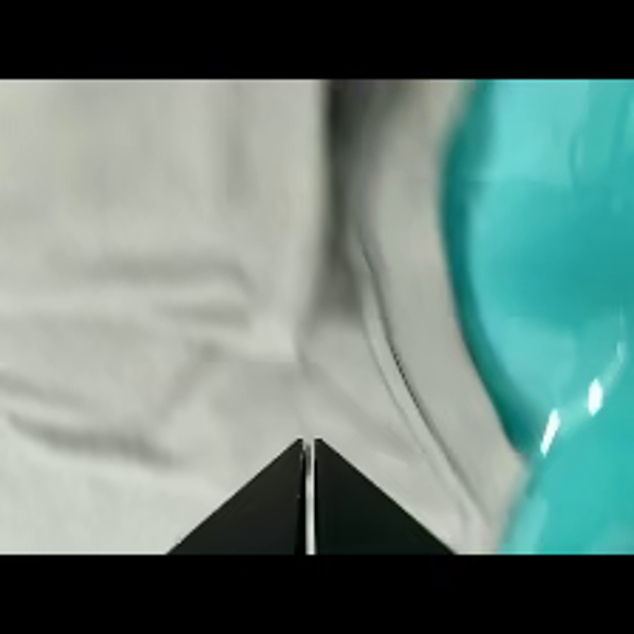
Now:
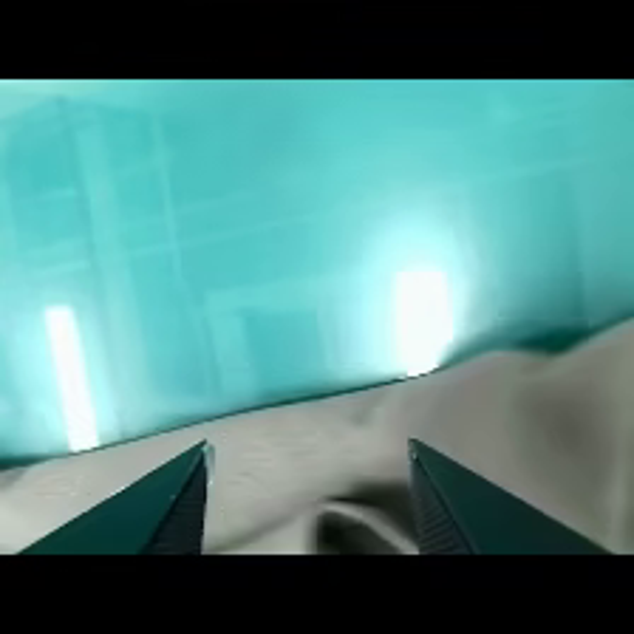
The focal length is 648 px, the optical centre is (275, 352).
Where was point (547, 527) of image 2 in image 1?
on the gripper
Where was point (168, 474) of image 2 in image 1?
on the gripper
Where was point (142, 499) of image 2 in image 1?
on the gripper
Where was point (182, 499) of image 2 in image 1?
on the gripper
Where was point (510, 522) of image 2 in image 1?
on the gripper
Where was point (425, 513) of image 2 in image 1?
on the gripper
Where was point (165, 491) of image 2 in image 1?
on the gripper
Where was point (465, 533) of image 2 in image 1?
on the gripper
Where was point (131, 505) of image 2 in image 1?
on the gripper
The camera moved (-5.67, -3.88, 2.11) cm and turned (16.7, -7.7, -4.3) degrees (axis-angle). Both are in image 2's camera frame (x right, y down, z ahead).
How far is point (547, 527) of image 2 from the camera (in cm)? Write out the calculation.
Same point in image 1: it moves with the camera, so can't triangulate
Estimated depth: about 11.1 cm
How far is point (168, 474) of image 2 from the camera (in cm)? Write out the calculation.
Same point in image 1: it moves with the camera, so can't triangulate
Estimated depth: about 14.0 cm
